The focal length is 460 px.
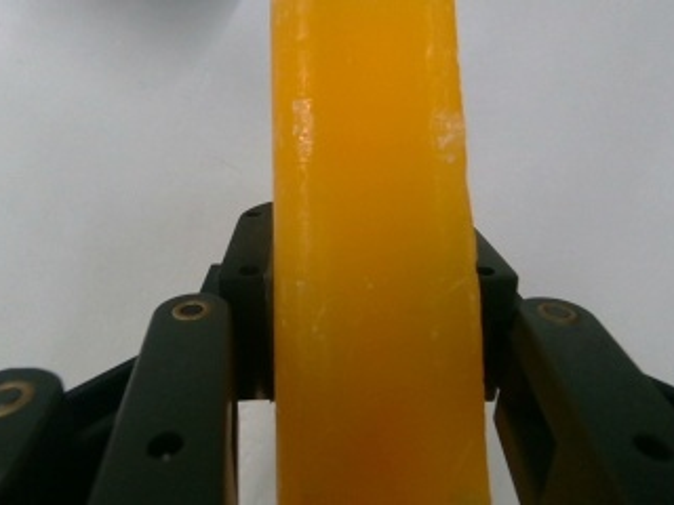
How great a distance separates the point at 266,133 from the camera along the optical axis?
0.174m

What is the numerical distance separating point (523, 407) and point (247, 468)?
0.388 feet

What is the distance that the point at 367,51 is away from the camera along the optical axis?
0.080 metres

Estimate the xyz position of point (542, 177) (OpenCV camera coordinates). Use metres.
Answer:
(0.077, -0.028, 0.175)

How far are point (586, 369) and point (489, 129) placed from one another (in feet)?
0.427

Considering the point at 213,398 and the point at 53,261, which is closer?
the point at 213,398

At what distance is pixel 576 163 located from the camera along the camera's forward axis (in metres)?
0.176

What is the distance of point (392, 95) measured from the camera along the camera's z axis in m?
0.080

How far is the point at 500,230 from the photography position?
17.3cm

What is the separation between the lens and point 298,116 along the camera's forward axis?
0.079m

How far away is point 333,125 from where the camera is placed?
0.079 m

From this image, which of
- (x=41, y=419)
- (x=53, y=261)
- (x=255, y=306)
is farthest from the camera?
(x=53, y=261)

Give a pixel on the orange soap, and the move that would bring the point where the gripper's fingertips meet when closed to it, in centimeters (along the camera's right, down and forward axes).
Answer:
(373, 253), offset (0.6, 0.5, -3.2)

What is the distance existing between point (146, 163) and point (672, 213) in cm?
20.0

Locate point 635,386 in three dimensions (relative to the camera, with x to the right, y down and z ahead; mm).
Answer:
(40, 18, 62)

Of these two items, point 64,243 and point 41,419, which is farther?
point 64,243

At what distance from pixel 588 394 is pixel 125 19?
0.651ft

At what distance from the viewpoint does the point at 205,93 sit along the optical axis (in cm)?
17.4
